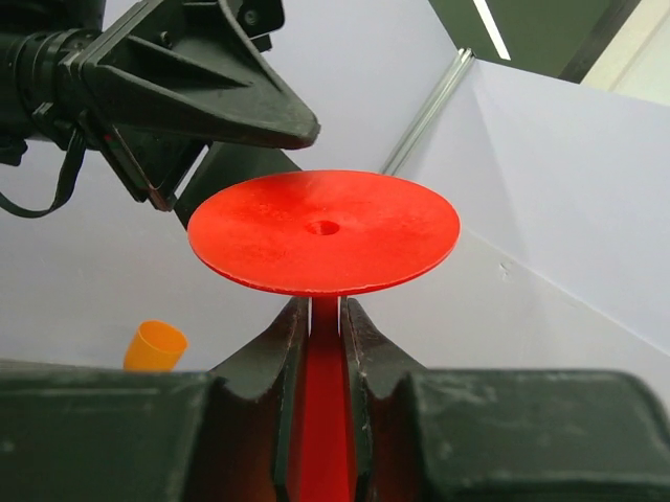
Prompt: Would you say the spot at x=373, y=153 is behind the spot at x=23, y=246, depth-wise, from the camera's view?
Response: Yep

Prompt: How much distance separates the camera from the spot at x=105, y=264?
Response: 28.6 inches

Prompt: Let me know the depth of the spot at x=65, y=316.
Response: 28.9 inches

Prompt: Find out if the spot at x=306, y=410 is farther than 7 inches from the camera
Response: Nope

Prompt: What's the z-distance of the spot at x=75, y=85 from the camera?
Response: 5.6 inches

